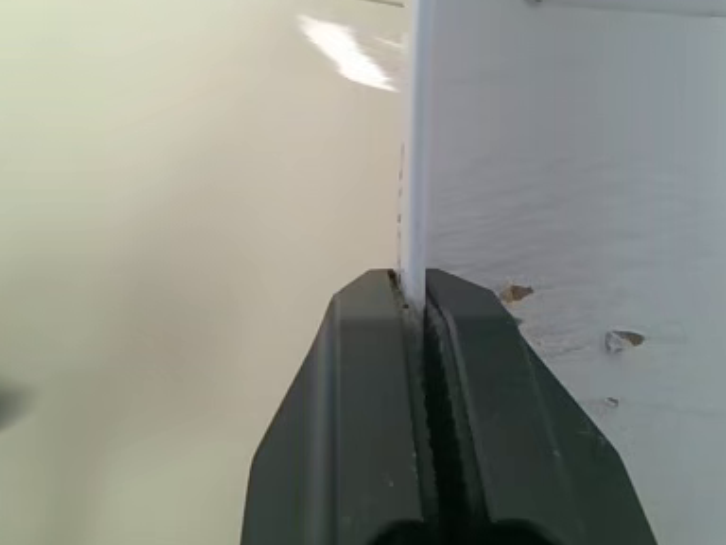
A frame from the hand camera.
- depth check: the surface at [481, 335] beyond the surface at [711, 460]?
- no
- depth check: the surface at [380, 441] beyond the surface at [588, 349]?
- no
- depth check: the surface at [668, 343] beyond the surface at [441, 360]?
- yes
